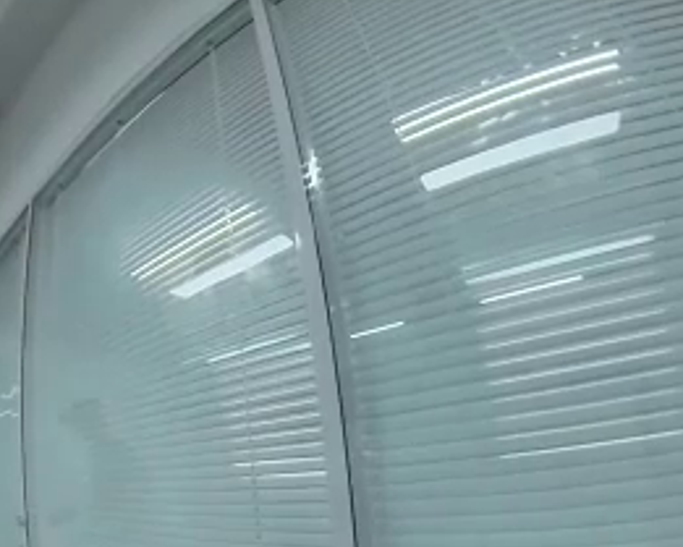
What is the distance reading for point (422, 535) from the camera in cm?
42.5

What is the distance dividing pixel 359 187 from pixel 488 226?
7.94 inches

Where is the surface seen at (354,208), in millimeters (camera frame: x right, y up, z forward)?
(21, 99, 632)

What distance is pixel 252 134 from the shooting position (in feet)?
2.62

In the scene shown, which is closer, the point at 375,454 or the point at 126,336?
the point at 375,454

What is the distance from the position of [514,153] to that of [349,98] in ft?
0.97

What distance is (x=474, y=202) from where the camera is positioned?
55.3 cm

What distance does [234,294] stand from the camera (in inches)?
26.98

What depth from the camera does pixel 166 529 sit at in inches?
22.73

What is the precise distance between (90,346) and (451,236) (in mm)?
862

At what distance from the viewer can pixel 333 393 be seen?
1.755 ft

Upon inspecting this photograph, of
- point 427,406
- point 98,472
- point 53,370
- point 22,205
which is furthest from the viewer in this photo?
point 22,205

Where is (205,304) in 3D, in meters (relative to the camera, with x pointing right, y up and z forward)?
(-0.249, -0.051, 0.709)

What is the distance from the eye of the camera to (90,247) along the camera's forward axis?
3.300 ft

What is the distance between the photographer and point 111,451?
71.3 cm

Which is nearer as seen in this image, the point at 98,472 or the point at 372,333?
the point at 372,333

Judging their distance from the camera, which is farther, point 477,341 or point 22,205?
point 22,205

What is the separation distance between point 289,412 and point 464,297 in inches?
11.48

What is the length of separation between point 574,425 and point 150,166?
1.02m

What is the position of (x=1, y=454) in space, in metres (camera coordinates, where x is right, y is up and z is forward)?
(-1.232, -0.598, 0.988)

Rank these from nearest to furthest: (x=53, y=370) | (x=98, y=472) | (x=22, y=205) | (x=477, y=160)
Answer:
1. (x=477, y=160)
2. (x=98, y=472)
3. (x=53, y=370)
4. (x=22, y=205)

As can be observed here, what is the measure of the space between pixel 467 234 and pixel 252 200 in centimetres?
38.4

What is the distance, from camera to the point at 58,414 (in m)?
0.86
